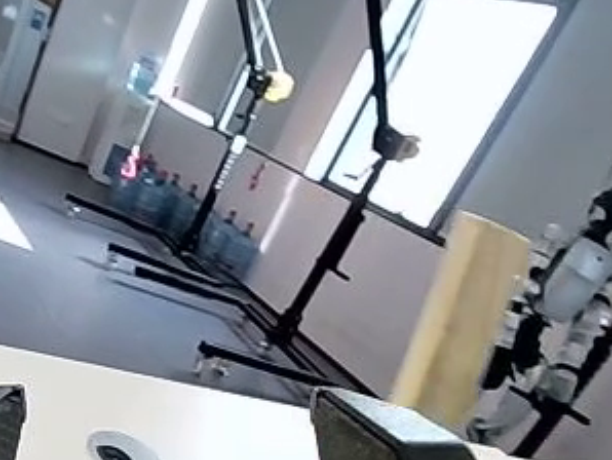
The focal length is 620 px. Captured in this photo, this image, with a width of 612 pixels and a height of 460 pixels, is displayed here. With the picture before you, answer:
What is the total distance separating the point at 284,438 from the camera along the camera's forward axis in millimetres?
577

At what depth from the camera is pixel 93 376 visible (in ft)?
1.61

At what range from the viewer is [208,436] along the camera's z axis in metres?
0.50

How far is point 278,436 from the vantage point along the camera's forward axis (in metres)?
0.57

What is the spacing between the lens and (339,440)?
0.09 m

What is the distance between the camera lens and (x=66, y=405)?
42.6 cm

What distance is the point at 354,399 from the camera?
0.09 metres

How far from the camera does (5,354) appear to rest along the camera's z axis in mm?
445
